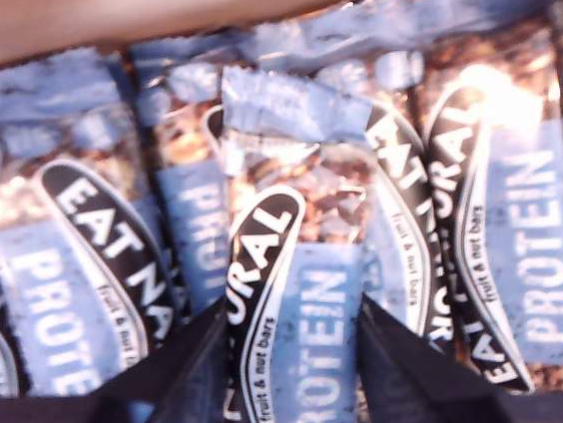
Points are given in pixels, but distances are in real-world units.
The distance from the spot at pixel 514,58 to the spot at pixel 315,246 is 0.067 meters.
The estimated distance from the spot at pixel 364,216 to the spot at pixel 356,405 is 0.047 meters.
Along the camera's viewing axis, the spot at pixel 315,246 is 0.109 meters out.
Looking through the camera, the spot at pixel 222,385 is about 0.111 meters away.
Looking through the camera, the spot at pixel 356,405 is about 0.114 meters away.
